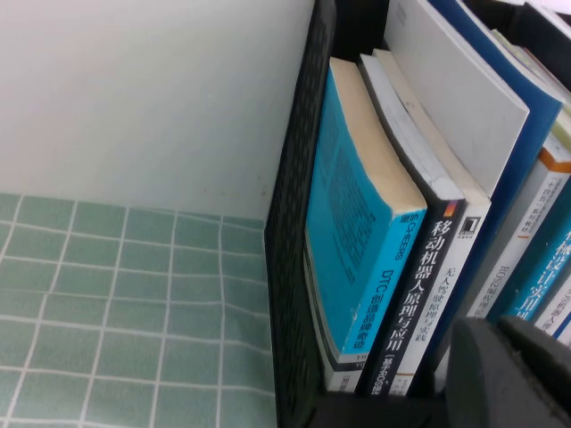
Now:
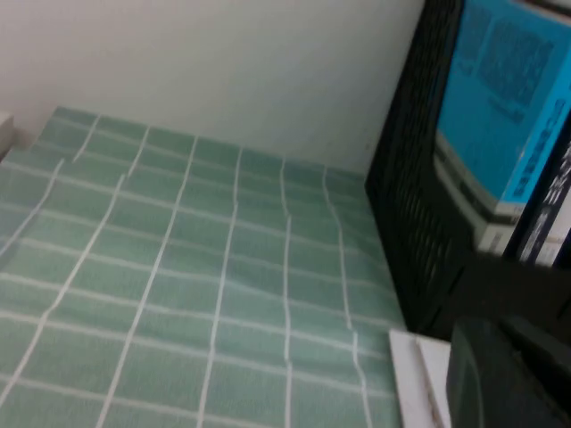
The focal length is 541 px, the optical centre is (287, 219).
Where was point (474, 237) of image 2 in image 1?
[324, 377]
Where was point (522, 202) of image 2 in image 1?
[364, 351]
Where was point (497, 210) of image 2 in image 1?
[340, 361]
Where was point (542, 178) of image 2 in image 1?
[380, 332]
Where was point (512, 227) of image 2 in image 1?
[359, 370]
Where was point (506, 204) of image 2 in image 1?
[348, 355]
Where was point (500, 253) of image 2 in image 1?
[352, 390]
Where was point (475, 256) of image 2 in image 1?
[325, 397]
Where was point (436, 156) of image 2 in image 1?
[305, 255]
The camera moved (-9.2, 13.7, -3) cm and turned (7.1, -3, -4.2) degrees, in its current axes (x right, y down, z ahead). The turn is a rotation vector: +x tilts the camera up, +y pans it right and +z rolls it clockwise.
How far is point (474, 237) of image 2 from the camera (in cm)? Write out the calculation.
In image 1: (324, 377)
Lens distortion: small
With the camera's turn undone = (324, 377) rotated by (-7.1, 3, 4.2) degrees = (340, 457)
Parallax in y = 457 - 237 = 220 px
Pixels from centre = 457 - 219 = 238 px
Depth = (focal length * move down - pixels from centre * move ahead) / parallax = (541 * 13.7 - 238 * (-3)) / 220 = (7411.7 - (-714)) / 220 = 8125.7 / 220 = 36.9 cm
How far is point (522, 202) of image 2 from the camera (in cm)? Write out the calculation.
In image 1: (364, 351)
Lens distortion: small
With the camera's turn undone = (364, 351) rotated by (-7.1, 3, 4.2) degrees = (384, 433)
Parallax in y = 433 - 202 = 231 px
Pixels from centre = 433 - 219 = 214 px
Depth = (focal length * move down - pixels from centre * move ahead) / parallax = (541 * 13.7 - 214 * (-3)) / 231 = (7411.7 - (-642)) / 231 = 8053.7 / 231 = 34.9 cm
